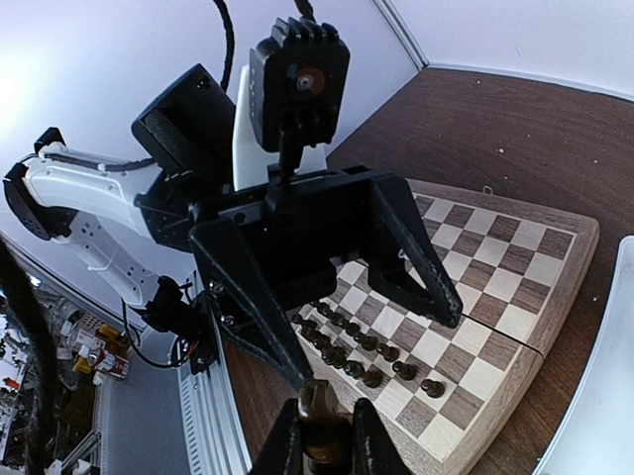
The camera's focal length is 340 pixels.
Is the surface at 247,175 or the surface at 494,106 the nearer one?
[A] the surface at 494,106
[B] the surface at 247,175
B
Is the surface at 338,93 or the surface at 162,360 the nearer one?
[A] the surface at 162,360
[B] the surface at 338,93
B
